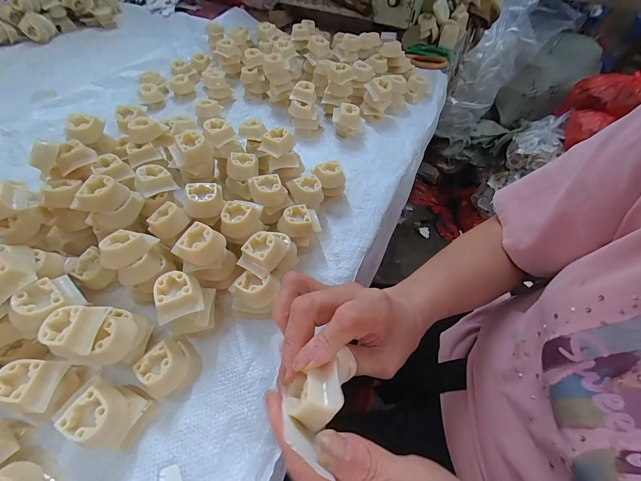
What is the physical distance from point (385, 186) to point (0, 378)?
1.443 feet

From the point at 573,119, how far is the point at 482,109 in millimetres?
309

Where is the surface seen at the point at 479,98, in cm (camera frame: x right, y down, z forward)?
(64.1, -57.4, 115.9)

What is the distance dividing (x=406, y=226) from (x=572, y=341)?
111.8 centimetres

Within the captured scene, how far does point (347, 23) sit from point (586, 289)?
2.723 feet

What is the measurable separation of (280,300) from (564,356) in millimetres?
208

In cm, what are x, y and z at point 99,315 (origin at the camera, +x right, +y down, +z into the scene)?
(-17.9, 6.0, 23.3)

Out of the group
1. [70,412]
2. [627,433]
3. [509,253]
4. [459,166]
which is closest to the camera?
[627,433]

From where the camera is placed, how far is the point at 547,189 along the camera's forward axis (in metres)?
0.26

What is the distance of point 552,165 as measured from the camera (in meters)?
0.27

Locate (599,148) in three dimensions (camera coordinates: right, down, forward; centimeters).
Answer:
(21.4, -7.0, 22.0)

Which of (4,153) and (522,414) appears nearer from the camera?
(522,414)

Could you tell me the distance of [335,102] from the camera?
0.50m

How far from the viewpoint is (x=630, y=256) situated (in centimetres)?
19.0

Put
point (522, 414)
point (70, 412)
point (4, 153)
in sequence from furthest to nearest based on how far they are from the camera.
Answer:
point (4, 153) → point (522, 414) → point (70, 412)

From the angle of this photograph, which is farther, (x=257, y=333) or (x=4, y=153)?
(x=4, y=153)

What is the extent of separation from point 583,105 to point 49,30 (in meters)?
1.69

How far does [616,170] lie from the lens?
0.20m

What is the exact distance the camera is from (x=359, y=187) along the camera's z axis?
1.381ft

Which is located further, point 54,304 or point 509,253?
point 509,253

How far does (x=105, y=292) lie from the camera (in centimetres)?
31.7

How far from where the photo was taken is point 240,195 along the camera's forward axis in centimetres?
35.9

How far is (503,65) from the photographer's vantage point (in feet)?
3.71
